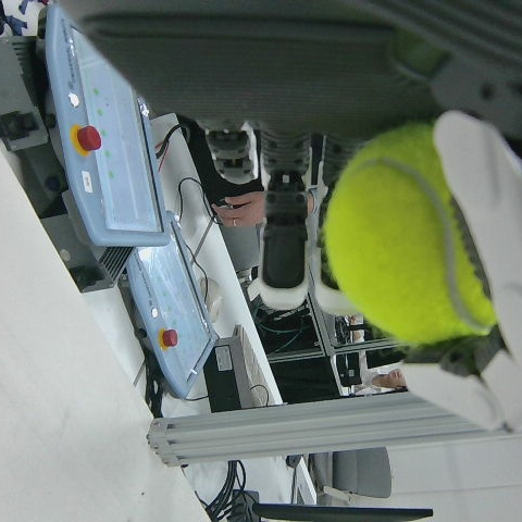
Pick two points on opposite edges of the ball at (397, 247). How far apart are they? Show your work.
Real size ≈ 4.8 cm
Edges: (365, 145), (428, 342)
Apparent size = √((428 − 365)² + (342 − 145)²) = 207 px
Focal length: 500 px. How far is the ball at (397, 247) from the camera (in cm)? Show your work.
Distance from the camera = focal length × real size ÷ apparent size = 500 × 4.8 ÷ 207 = 11.6 cm
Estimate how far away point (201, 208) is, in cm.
121.6
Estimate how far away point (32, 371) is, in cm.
47.5
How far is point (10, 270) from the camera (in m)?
0.469
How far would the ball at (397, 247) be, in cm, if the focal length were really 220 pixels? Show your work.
Distance from the camera = focal length × real size ÷ apparent size = 220 × 4.8 ÷ 207 = 5.1 cm
